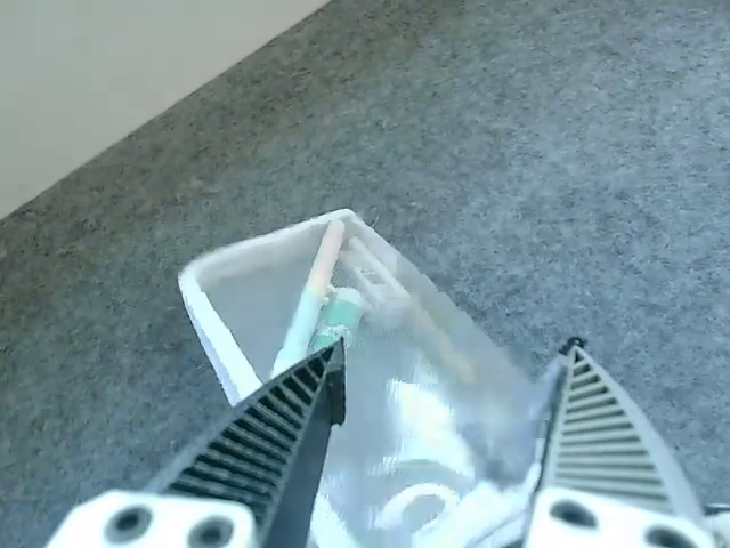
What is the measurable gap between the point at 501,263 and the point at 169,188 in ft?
0.885

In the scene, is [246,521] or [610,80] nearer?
[246,521]

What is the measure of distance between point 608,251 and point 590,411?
25.9 centimetres

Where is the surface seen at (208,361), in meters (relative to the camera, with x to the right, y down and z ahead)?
(-0.104, 0.059, 0.339)

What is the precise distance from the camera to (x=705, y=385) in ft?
0.917

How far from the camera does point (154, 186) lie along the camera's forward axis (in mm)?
426

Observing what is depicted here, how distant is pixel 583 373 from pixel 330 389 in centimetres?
5.5

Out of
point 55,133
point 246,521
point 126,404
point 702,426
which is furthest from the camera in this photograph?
point 55,133

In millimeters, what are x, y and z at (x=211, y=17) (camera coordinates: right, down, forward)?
(-130, -213, 435)

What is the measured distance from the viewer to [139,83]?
16.97 inches

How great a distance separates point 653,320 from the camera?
30.1 centimetres

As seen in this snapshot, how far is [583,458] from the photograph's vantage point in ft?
0.284

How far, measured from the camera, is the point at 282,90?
0.457 meters

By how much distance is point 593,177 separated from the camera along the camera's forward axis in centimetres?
35.7

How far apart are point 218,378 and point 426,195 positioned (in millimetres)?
190

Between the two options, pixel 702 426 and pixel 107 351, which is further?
pixel 107 351

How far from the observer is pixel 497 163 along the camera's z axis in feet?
1.236

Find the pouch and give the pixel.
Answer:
(261, 285)
